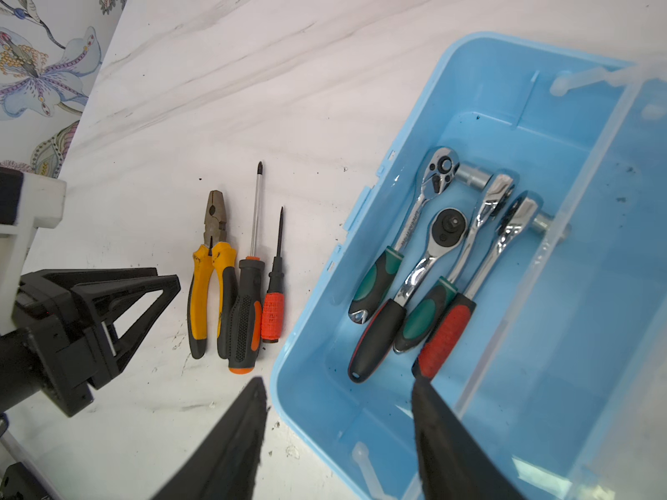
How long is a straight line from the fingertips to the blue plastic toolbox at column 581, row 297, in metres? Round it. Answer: ~0.20 meters
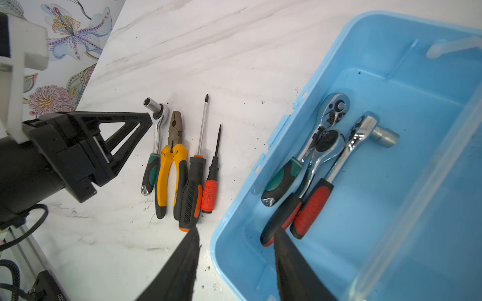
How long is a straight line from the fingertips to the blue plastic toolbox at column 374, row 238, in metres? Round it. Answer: ~0.17 meters
